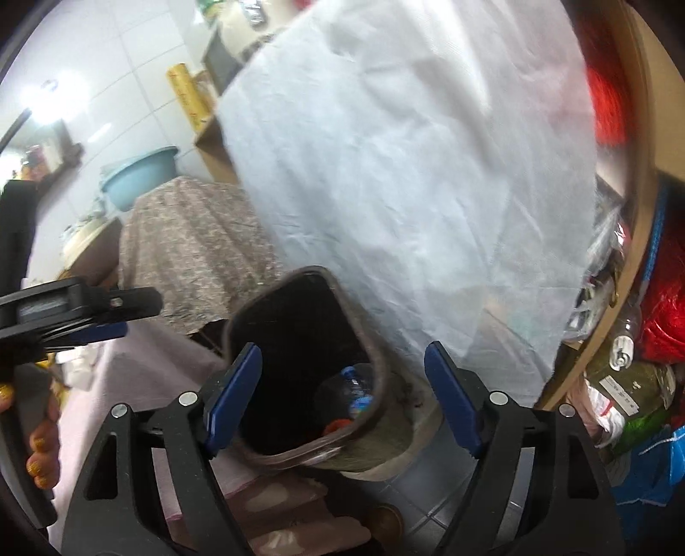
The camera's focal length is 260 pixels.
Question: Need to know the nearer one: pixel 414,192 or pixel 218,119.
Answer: pixel 414,192

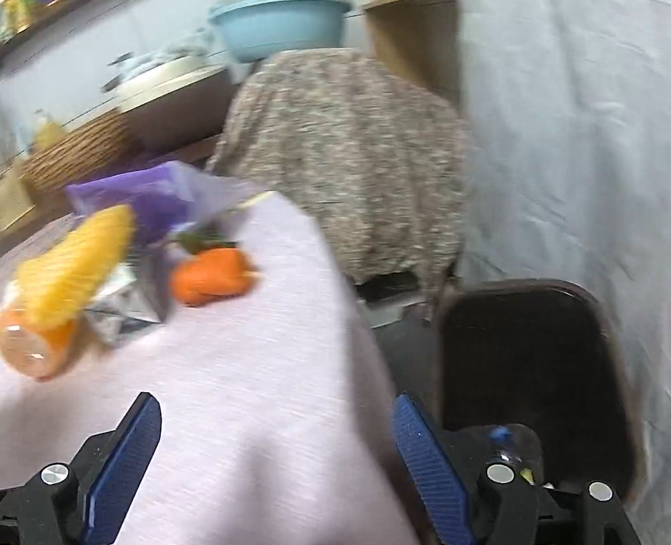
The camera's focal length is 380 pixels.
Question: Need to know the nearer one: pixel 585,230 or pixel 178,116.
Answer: pixel 585,230

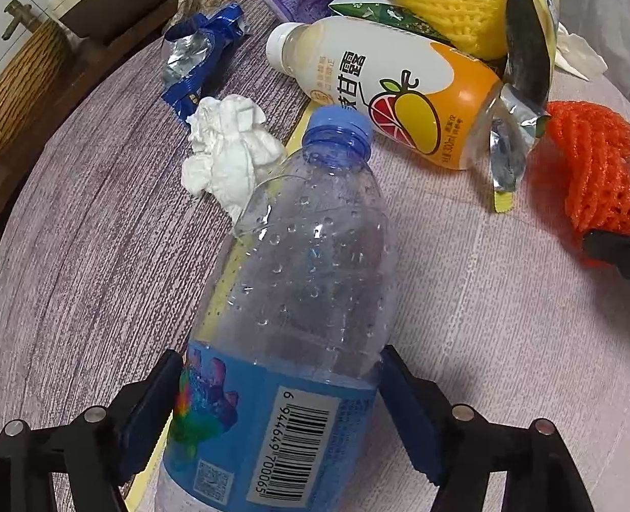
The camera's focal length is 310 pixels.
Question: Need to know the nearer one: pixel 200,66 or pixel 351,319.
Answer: pixel 351,319

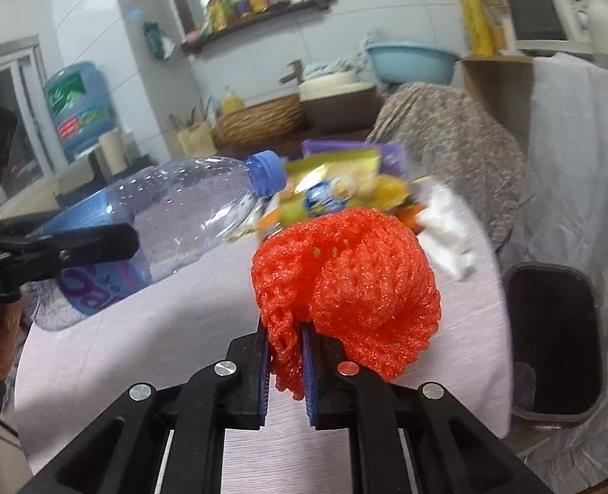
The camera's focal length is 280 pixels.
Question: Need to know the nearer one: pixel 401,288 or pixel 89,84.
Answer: pixel 401,288

